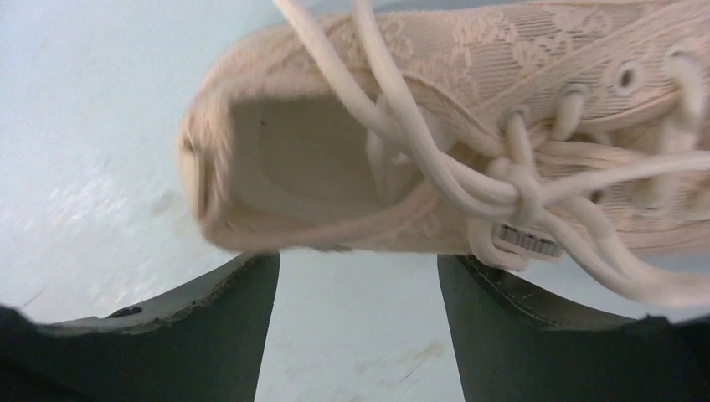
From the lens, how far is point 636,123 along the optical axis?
0.078 m

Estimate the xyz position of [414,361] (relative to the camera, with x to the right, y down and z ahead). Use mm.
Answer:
(30, 86, 193)

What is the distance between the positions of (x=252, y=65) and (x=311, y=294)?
13.1 centimetres

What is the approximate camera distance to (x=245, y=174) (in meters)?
0.085

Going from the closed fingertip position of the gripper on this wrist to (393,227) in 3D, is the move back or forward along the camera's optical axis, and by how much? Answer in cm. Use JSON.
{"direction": "back", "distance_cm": 5.6}

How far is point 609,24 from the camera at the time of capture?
0.250ft

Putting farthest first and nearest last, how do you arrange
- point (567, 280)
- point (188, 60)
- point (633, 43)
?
point (567, 280) → point (188, 60) → point (633, 43)

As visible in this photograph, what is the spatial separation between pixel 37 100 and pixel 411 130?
0.601 ft

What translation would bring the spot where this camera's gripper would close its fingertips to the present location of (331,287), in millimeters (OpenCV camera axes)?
(-12, 26, 33)

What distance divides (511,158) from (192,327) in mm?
79

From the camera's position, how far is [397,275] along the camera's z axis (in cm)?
17.8

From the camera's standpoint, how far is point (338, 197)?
0.092 meters

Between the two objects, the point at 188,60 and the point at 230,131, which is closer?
the point at 230,131

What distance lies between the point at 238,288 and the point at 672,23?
119mm

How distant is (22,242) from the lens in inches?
7.30

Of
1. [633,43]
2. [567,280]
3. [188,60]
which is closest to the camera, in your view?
[633,43]

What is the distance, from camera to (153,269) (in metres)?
0.185

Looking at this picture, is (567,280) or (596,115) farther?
(567,280)

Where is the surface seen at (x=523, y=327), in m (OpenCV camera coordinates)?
(0.033, 0.025, 0.071)

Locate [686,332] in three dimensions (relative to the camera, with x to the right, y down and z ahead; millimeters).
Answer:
(36, 15, 40)

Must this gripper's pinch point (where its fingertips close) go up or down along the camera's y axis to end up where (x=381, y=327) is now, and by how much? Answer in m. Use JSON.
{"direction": "down", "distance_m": 0.048}

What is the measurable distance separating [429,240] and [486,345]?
3.1 cm

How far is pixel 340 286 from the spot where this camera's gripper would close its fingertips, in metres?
0.042

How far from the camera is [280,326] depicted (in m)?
0.191

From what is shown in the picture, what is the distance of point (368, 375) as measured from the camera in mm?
197

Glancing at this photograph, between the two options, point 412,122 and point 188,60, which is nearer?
point 412,122

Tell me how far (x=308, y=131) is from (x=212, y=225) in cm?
3.1
